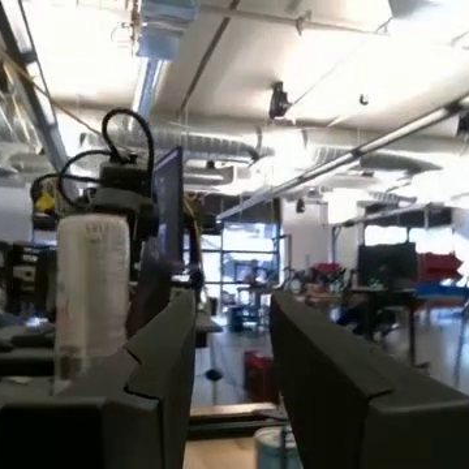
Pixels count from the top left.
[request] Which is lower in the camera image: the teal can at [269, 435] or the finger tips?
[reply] The teal can at [269, 435].
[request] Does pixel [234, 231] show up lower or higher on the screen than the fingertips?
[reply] Higher.
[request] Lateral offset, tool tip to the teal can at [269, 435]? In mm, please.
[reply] 63 mm to the right.
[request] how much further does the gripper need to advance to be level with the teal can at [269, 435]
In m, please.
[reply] Approx. 0.241 m.
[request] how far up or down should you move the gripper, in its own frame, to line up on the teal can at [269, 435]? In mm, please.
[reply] 290 mm down.
